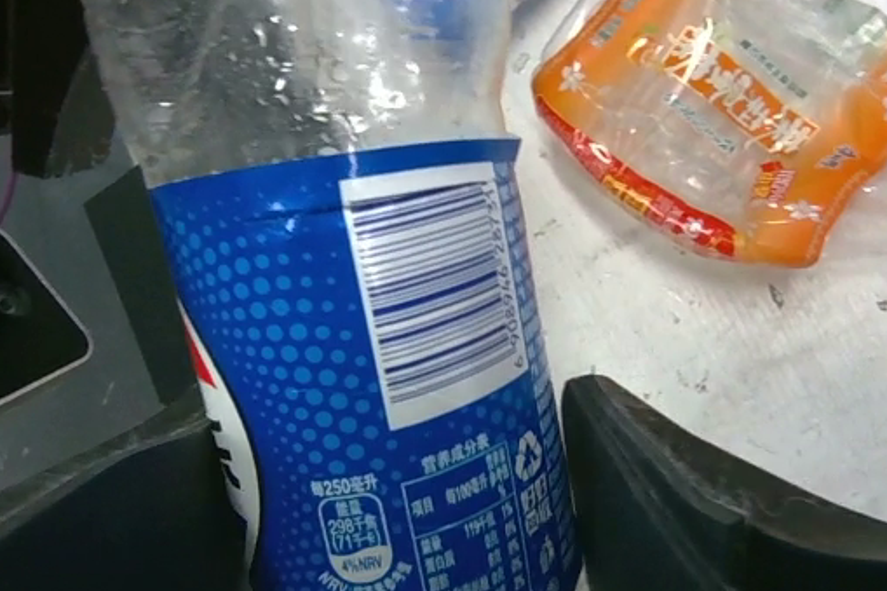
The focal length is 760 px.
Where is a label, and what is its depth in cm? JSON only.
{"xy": [351, 255], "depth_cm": 9.2}
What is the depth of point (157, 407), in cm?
45.0
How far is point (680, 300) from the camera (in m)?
0.363
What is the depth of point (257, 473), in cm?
10.2
